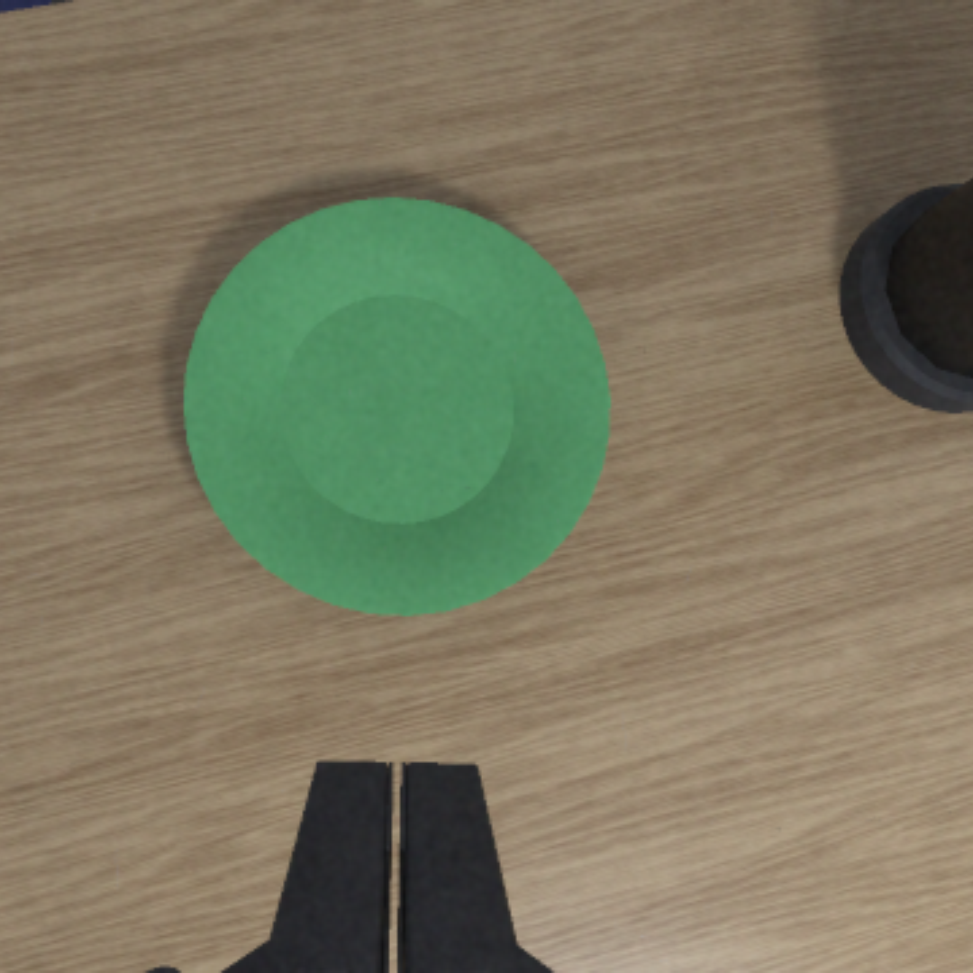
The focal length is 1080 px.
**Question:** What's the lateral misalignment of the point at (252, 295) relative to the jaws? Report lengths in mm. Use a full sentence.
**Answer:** Measured left/right from the fingertips, the point at (252, 295) sits 57 mm to the left.

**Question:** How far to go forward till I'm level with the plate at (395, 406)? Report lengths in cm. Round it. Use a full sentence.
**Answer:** Depth-wise, along the approach, the plate at (395, 406) lies in front of the fingers by 27 cm.

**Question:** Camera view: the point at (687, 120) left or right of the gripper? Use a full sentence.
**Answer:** To grasp the point at (687, 120), the jaws have to slide right.

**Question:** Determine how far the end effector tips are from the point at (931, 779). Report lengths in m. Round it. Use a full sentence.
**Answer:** From the fingertips, the distance to the point at (931, 779) comes to 0.34 m.

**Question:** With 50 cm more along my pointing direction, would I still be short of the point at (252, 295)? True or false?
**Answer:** False.

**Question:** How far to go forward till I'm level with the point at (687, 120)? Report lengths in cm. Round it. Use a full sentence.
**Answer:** Projected onto the approach axis, the distance from the fingertips to the point at (687, 120) comes to 34 cm.

